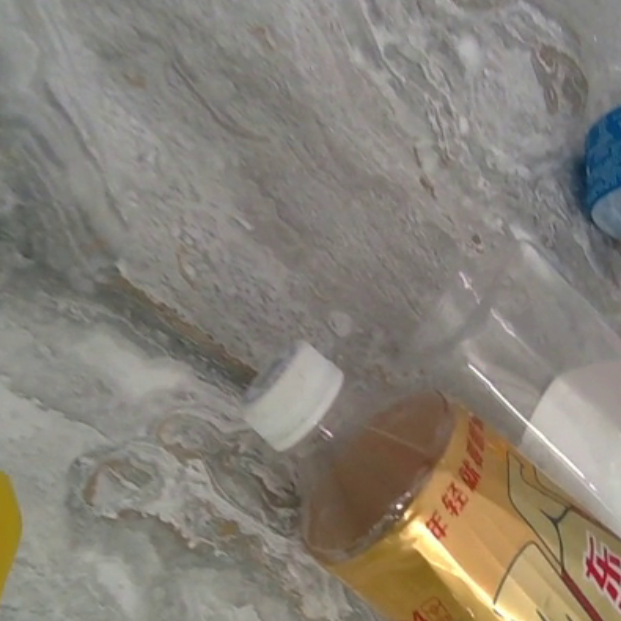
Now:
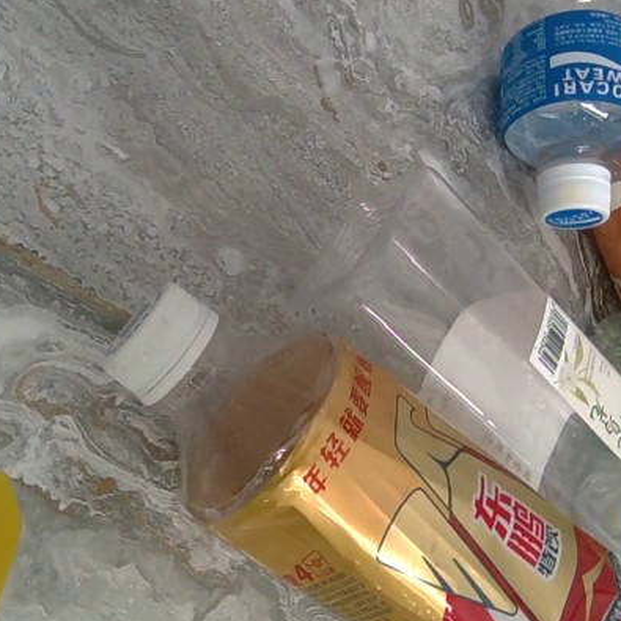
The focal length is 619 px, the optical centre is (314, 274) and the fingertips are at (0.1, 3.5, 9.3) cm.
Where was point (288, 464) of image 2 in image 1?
[412, 510]
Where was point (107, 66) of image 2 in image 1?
[238, 150]
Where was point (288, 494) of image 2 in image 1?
[412, 539]
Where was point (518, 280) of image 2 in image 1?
[607, 350]
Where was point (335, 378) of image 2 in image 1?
[453, 432]
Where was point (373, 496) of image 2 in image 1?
[490, 546]
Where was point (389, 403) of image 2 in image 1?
[500, 459]
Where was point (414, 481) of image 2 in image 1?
[528, 535]
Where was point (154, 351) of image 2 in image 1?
[291, 401]
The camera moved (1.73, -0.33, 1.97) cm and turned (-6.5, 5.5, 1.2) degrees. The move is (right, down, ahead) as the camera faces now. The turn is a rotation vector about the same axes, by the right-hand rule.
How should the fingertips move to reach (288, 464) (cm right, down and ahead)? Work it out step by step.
Match in image 1: (412, 510)
Lens distortion: small
With the camera's turn undone = (412, 510) rotated by (6.5, -5.5, -1.2) degrees = (353, 429)
Parallax in x = 353 − 288 = 65 px
Pixels from centre = 353 − 314 = 39 px
Depth = (focal length × move right − pixels from centre × move ahead) / parallax = (619 × 1.73 − 39 × 1.97) / 65 = (1070.87 − 76.83) / 65 = 994.04 / 65 = 15.3 cm
Right of the camera = (x − centre x) × depth / focal length = (288 − 314) × 15.3 / 619 = -0.6 cm
Down from the camera = (y − centre y) × depth / focal length = (464 − 274) × 15.3 / 619 = 4.7 cm
Offset = (right, down, depth) − fingertips = (-0.6, 4.7, 15.3) − (0.1, 3.5, 9.3) = (-0.7, 1.2, 6.0) cm
Between the fingers? no
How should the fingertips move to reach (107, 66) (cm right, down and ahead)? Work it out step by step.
Match in image 1: (238, 150)
Lens distortion: small
With the camera's turn undone = (238, 150) rotated by (6.5, -5.5, -1.2) degrees = (170, 74)
Parallax in x = 170 − 107 = 63 px
Pixels from centre = 170 − 314 = -144 px
Depth = (focal length × move right − pixels from centre × move ahead) / parallax = (619 × 1.73 − (-144) × 1.97) / 63 = (1070.87 − (-283.68)) / 63 = 1354.55 / 63 = 21.5 cm
Right of the camera = (x − centre x) × depth / focal length = (107 − 314) × 21.5 / 619 = -7.2 cm
Down from the camera = (y − centre y) × depth / focal length = (66 − 274) × 21.5 / 619 = -7.2 cm
Offset = (right, down, depth) − fingertips = (-7.2, -7.2, 21.5) − (0.1, 3.5, 9.3) = (-7.3, -10.7, 12.2) cm
Between the fingers? no
